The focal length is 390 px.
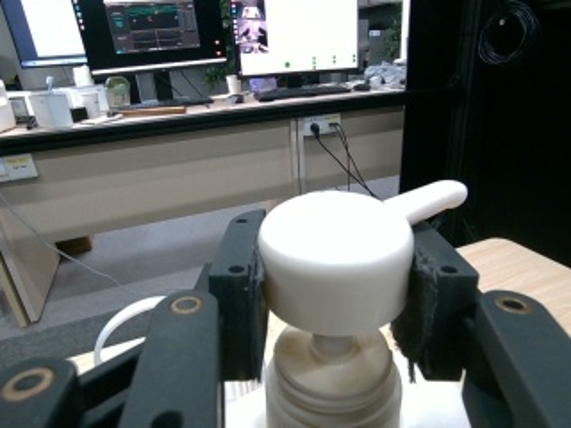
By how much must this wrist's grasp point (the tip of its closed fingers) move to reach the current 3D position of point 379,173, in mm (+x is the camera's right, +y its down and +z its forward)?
(442, -202, 1755)

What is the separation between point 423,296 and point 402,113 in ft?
6.068

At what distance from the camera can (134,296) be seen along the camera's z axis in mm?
1714

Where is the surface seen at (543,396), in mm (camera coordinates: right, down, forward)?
(34, 24, 49)

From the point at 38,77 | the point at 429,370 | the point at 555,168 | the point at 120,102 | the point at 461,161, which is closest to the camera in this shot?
the point at 429,370

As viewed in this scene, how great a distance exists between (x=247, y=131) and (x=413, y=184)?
2.289 feet

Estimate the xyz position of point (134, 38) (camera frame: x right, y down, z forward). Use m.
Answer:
(-0.637, -0.743, 1.643)

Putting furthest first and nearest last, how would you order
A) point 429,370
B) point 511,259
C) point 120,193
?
point 120,193 > point 511,259 > point 429,370

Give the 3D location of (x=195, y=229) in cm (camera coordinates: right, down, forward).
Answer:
(-53.7, 9.1, 232.9)

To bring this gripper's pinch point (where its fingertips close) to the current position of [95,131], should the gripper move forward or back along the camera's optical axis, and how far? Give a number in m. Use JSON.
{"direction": "forward", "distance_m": 0.836}

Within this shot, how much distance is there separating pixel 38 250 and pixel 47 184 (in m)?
0.467

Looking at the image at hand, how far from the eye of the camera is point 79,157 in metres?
1.407

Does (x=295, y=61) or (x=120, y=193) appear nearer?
(x=120, y=193)

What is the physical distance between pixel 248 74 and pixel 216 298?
1.854 m

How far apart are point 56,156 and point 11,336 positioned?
73.3 centimetres

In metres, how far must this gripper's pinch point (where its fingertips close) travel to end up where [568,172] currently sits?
1.294

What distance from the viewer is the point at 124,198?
1.517 meters

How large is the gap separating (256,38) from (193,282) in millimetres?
1143

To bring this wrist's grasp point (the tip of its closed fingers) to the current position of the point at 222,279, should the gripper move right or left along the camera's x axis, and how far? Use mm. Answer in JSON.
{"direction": "left", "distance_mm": 24}

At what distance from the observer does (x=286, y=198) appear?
1.768 metres

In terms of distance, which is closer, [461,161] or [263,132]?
[461,161]

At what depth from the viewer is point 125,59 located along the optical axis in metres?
1.661

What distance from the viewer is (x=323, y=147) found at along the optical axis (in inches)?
67.11

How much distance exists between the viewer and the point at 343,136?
5.563 ft

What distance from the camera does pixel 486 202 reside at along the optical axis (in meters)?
1.395

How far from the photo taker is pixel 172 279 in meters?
1.833

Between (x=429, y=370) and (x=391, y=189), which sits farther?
(x=391, y=189)
